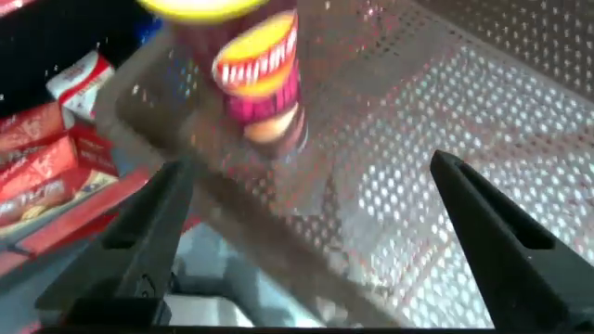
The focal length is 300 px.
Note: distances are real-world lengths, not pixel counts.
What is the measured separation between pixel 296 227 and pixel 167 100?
18.0 centimetres

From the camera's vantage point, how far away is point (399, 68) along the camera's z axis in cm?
35.8

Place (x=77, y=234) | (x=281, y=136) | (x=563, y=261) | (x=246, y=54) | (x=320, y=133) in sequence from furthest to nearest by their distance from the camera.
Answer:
(x=77, y=234) → (x=320, y=133) → (x=281, y=136) → (x=246, y=54) → (x=563, y=261)

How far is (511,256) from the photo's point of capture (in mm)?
78

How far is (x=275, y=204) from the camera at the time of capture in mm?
317

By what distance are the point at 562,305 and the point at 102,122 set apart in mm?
297

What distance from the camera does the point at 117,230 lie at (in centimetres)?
8.1

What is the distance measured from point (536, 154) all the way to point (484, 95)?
84 mm

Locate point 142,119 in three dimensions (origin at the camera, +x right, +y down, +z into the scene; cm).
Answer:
(-14.0, -4.5, 28.3)

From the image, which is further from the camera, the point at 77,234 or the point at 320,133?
the point at 77,234

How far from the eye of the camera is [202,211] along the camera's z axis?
0.769ft

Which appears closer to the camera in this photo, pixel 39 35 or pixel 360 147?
pixel 360 147

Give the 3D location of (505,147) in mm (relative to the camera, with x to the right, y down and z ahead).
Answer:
(230, -22, 330)

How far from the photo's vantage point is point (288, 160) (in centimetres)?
32.2

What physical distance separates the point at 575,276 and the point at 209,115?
0.32 metres

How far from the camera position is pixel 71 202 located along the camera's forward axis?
1.892 ft

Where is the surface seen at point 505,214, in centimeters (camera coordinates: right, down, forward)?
(6.4, 1.4, 9.1)

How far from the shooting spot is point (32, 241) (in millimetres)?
592

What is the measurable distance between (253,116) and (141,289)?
0.16m

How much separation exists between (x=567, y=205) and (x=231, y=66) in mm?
359

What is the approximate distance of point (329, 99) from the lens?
352 mm

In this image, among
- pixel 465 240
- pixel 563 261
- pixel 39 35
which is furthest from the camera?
pixel 39 35
